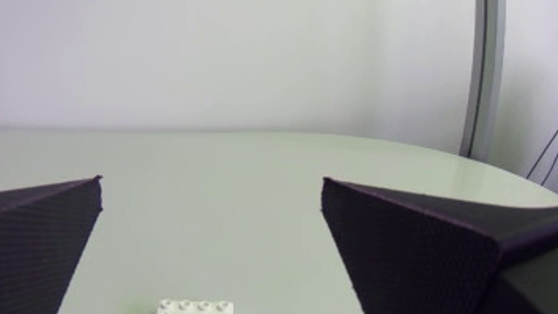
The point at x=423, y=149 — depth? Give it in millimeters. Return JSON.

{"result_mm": 723}

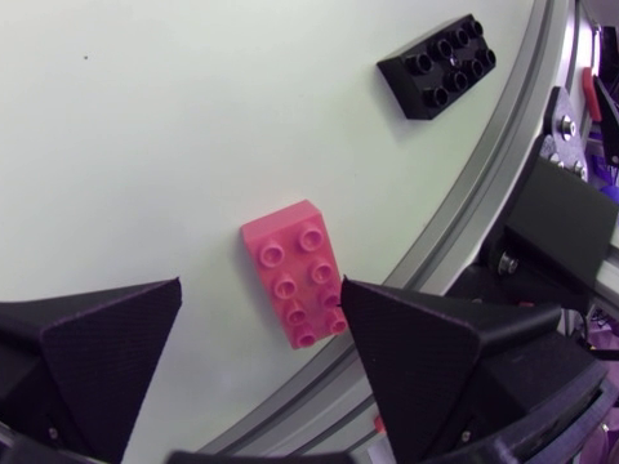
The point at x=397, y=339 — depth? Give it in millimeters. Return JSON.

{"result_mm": 81}

